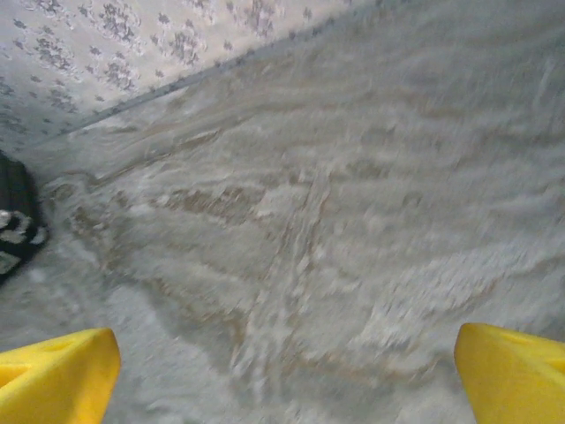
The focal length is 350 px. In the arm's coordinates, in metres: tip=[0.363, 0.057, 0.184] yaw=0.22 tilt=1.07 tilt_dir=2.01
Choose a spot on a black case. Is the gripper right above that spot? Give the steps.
Black case: pixel (22, 229)
Where the gripper would land: (384, 397)
Offset right in the picture ≈ -0.380 m
Offset up in the picture ≈ 0.189 m
Picture right, in the arm's axes = (cos(yaw), sin(yaw)) = (cos(0.22), sin(0.22)) = (0.976, 0.218)
Picture up, in the arm's axes = (-sin(yaw), cos(yaw)) = (-0.218, 0.976)
Move = offset right × picture right + offset up × picture up = -0.380 × (0.976, 0.218) + 0.189 × (-0.218, 0.976) = (-0.412, 0.102) m
Goal = tip + move = (0.363, 0.057) + (-0.412, 0.102) = (-0.049, 0.159) m
Distance to move = √((-0.412)² + 0.102²) = 0.424 m
Lined up (within 0.02 m)? 0.424 ≥ 0.02, so no
